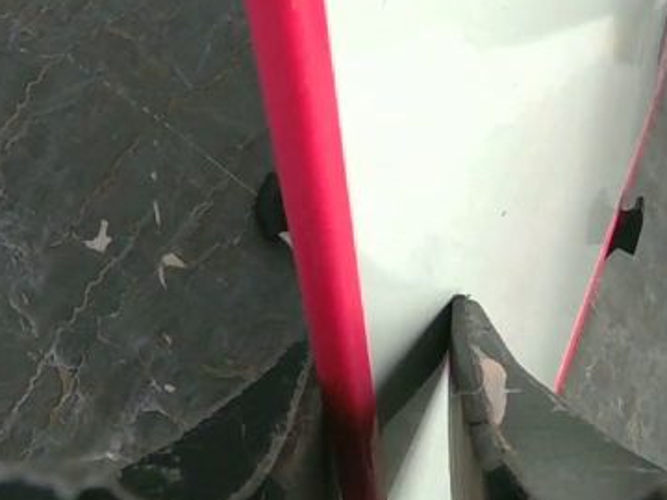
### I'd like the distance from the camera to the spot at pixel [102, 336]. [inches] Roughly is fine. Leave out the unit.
10

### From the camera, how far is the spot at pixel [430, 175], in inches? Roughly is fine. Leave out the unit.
5

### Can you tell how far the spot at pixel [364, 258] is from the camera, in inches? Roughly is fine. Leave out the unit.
4

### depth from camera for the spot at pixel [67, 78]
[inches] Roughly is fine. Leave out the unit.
11

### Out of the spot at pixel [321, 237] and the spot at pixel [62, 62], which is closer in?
spot at pixel [321, 237]

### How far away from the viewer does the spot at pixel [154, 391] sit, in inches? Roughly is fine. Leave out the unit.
10

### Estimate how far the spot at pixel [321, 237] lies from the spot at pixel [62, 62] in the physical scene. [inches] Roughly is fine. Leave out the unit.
8

